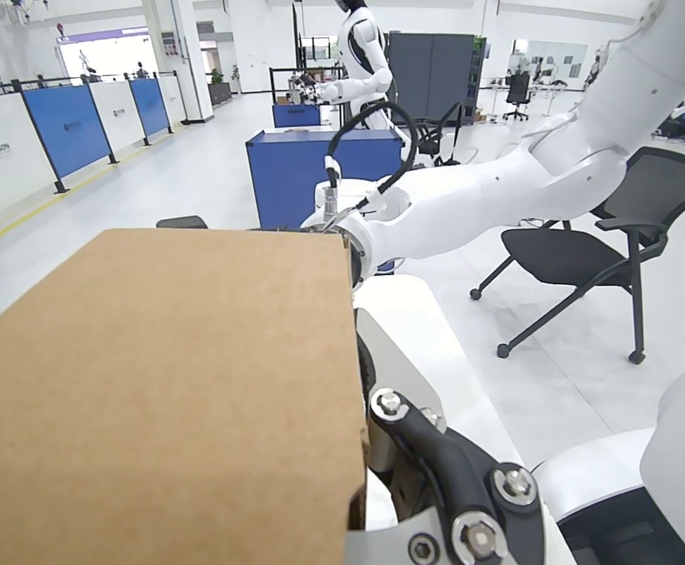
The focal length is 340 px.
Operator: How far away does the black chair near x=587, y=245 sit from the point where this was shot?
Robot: 137.4 centimetres.
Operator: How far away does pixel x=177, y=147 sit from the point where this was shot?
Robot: 533.2 centimetres.
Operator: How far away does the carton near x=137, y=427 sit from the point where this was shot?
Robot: 6.1 centimetres.
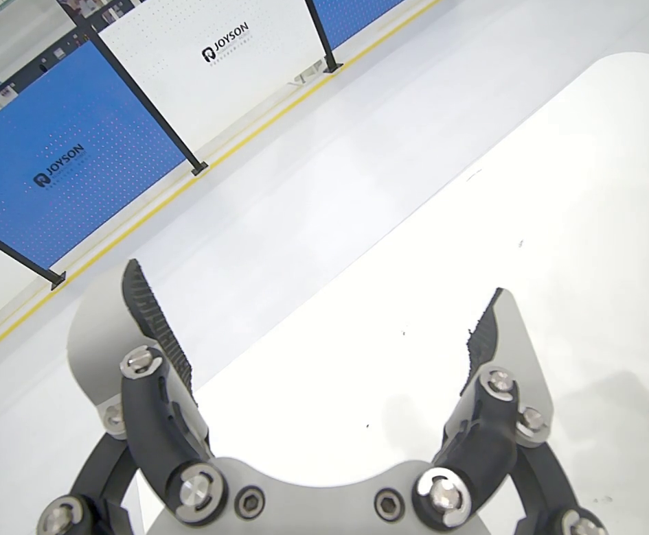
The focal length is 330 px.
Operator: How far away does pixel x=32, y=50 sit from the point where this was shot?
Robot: 332.1 centimetres.
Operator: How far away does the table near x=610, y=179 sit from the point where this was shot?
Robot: 39.6 centimetres.
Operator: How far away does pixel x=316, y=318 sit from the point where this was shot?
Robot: 44.5 centimetres.
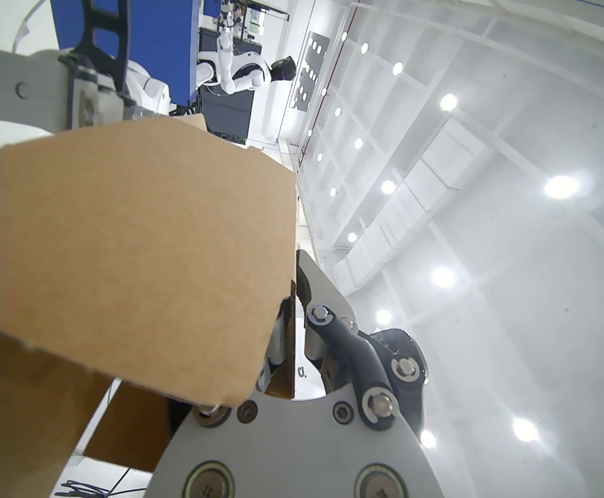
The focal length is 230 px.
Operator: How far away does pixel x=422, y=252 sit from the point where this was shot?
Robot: 434.3 centimetres.
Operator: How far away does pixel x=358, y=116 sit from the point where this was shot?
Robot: 635.0 centimetres.
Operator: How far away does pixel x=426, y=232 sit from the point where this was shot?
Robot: 432.0 centimetres.
